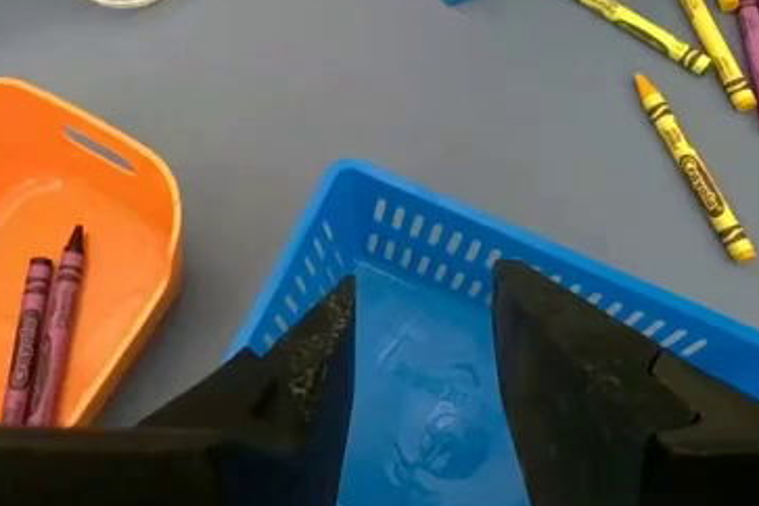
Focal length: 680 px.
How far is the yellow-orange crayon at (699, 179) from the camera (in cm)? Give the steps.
Actual span ≈ 9.2 cm
Opposite edges: (638, 74), (748, 262)
Span in pixels = √((748 - 638)² + (262 - 74)²) = 218 px
Depth = focal length × actual span / span in pixels = 680 × 9.2 / 218 = 28.7 cm
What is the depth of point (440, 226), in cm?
22.9
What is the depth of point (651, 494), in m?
0.060
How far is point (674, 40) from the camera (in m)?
0.311
